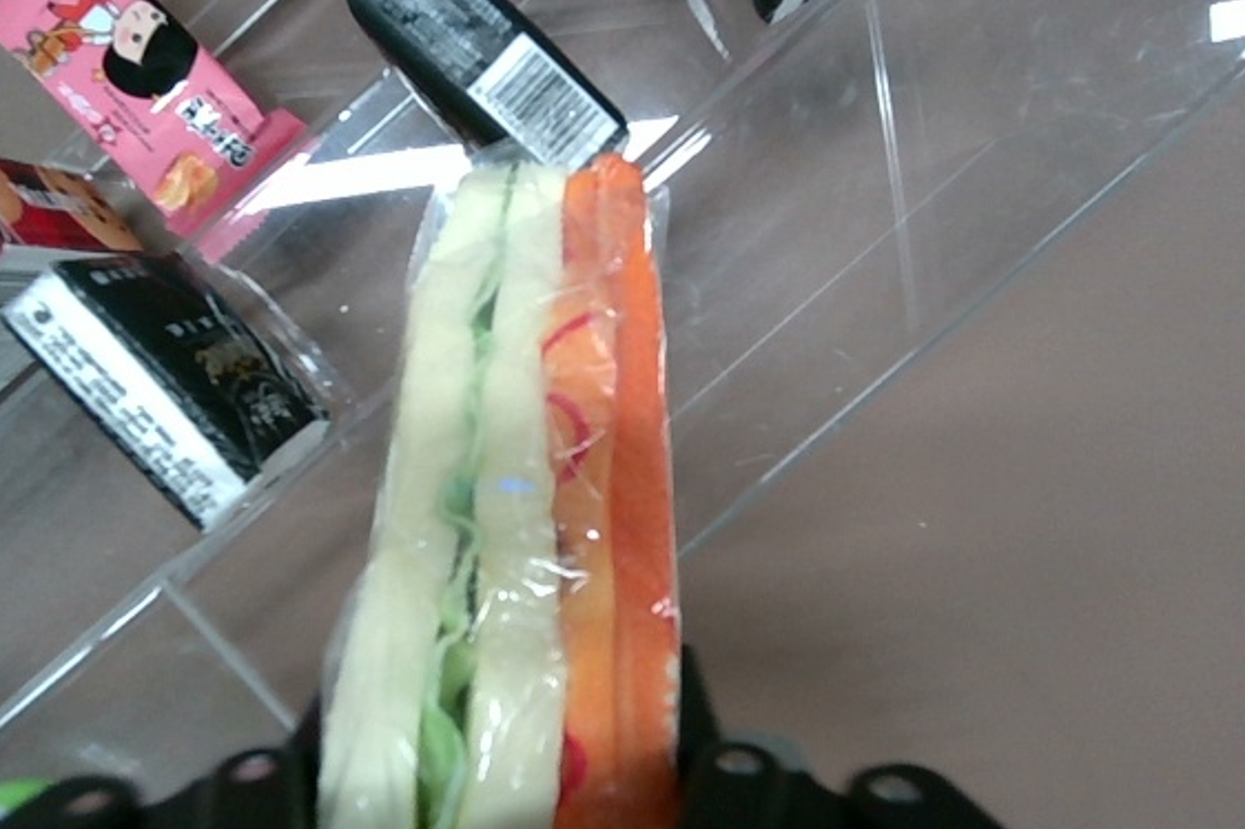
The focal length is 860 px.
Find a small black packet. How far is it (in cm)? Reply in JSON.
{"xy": [484, 65], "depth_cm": 20.3}
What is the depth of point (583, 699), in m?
0.119
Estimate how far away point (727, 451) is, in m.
0.349
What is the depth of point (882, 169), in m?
0.335
